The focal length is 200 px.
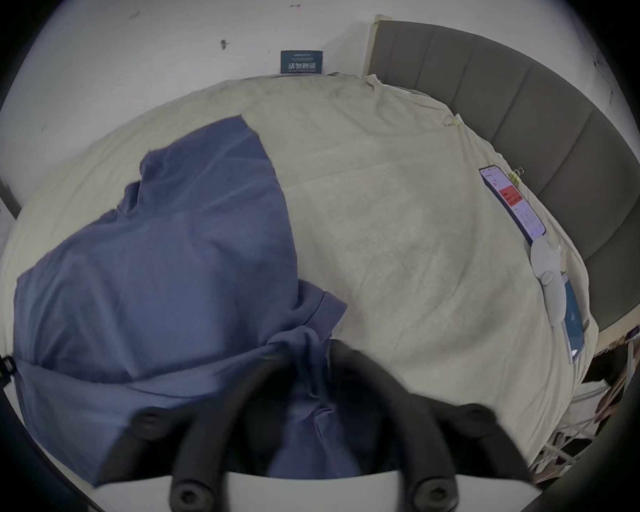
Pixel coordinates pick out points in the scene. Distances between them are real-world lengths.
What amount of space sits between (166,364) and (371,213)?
22.0 cm

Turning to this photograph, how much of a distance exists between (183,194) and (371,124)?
30.8cm

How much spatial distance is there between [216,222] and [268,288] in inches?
3.05

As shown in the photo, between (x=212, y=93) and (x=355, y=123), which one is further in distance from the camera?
(x=212, y=93)

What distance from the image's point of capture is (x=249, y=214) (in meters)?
0.158

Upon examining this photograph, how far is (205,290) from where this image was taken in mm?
132

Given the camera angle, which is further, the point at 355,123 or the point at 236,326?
the point at 355,123

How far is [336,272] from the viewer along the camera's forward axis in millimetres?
158

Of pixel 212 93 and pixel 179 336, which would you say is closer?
pixel 179 336

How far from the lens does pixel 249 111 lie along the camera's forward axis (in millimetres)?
310

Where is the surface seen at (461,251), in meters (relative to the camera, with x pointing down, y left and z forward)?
(-0.004, -0.148, 0.178)

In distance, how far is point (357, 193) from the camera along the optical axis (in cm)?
20.3

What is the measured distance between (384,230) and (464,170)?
0.218 m

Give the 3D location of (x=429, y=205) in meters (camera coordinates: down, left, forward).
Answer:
(-0.057, -0.125, 0.204)

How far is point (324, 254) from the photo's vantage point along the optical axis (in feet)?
0.542

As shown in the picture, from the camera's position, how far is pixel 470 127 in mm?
329

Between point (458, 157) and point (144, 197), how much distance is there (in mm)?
462

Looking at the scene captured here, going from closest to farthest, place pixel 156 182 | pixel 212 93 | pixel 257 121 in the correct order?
1. pixel 156 182
2. pixel 257 121
3. pixel 212 93

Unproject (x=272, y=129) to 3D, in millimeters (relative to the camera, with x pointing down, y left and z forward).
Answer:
(-195, 73, 265)

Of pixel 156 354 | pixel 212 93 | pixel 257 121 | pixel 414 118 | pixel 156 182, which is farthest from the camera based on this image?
pixel 212 93

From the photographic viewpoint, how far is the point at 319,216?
0.184 meters

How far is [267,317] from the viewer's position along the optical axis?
0.128 meters

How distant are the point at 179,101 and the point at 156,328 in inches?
28.02
